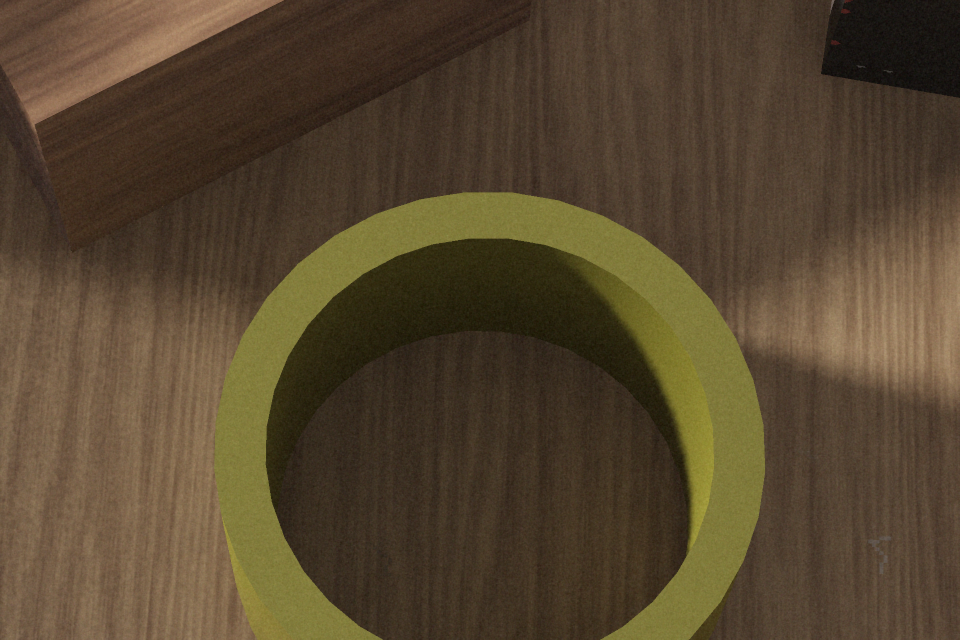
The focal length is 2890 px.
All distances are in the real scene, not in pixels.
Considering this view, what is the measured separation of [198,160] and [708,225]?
3.87 inches

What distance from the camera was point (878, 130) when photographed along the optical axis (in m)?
0.564

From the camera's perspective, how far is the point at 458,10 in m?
0.547

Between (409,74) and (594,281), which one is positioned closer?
(594,281)

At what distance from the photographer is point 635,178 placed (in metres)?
0.559

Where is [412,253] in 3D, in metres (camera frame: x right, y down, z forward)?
(-0.012, -0.012, 0.502)

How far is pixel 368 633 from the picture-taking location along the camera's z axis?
47.8cm

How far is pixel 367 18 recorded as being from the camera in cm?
52.8

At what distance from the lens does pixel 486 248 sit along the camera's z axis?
1.663 ft

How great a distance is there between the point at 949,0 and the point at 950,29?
12mm

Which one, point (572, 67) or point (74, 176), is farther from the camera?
point (572, 67)

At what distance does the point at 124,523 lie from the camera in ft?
1.749

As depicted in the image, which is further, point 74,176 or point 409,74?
point 409,74

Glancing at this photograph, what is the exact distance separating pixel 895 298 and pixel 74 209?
15.6 cm

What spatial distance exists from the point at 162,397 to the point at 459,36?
90 millimetres

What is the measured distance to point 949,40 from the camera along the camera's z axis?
1.784 feet

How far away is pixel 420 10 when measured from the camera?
538 millimetres

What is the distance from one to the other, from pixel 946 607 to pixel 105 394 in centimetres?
16.1

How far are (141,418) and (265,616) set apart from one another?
0.219 ft

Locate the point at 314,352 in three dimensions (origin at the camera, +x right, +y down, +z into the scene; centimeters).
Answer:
(-2.9, 0.6, 51.2)

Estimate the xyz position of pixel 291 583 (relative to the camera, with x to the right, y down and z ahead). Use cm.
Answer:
(-3.1, 4.4, 48.1)
